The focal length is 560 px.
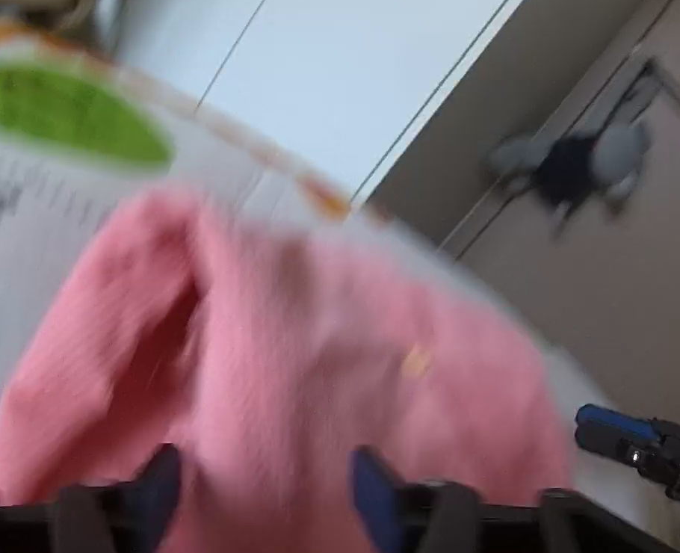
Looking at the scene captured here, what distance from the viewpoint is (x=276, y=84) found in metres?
0.935

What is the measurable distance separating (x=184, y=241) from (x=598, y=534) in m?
0.139

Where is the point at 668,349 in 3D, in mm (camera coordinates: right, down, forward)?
(747, 144, 1105)

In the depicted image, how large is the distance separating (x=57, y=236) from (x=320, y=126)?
0.705 metres

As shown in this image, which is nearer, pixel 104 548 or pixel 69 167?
pixel 104 548

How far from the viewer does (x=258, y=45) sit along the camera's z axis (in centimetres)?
94.5

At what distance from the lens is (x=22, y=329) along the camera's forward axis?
19.3 cm

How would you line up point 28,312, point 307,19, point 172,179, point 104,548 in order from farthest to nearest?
point 307,19 > point 172,179 > point 28,312 > point 104,548

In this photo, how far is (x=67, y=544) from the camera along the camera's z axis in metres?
0.069

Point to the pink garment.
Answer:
(278, 353)

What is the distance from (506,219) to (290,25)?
65.8cm

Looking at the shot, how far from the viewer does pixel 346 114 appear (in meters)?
0.879

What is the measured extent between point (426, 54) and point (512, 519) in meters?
0.812

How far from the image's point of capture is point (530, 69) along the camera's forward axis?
0.931 metres

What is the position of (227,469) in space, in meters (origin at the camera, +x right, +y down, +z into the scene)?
(-0.028, 0.049, 0.135)

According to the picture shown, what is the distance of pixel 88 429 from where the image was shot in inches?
5.13

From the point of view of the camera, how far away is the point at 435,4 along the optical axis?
0.779 metres

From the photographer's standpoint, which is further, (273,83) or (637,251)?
(637,251)
